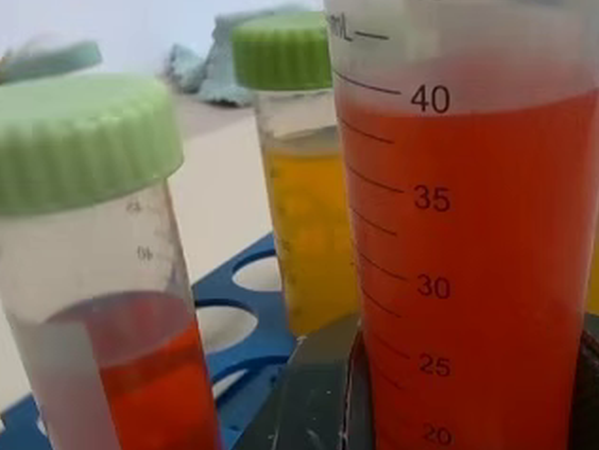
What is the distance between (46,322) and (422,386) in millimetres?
61

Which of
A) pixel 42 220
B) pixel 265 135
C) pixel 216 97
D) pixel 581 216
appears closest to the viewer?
pixel 581 216

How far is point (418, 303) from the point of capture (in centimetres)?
7.3

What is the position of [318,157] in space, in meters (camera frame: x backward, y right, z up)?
(-0.166, 0.005, 0.015)

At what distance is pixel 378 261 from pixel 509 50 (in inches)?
0.98

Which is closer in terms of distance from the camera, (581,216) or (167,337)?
(581,216)

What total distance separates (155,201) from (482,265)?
0.058 metres

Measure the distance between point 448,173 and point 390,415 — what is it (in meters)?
0.031

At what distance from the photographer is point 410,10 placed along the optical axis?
0.063 metres

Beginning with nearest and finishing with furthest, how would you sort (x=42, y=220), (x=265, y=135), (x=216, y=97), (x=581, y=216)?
1. (x=581, y=216)
2. (x=42, y=220)
3. (x=265, y=135)
4. (x=216, y=97)

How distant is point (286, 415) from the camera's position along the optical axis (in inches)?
2.97

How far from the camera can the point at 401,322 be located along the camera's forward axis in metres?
0.076

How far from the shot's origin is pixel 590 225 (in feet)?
0.236

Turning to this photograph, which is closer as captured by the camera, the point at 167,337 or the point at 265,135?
the point at 167,337

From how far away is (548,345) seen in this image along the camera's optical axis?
7.3cm

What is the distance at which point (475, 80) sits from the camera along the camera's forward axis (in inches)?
2.48

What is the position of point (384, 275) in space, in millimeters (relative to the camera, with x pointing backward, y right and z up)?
(-76, 9, -5)

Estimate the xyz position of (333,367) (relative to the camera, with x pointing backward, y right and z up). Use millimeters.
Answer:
(-83, 4, -16)

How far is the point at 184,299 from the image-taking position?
0.123m

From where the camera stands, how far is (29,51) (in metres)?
0.452

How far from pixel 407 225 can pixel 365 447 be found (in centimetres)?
2.5

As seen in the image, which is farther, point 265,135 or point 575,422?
point 265,135

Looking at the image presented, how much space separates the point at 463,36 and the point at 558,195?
0.057 feet
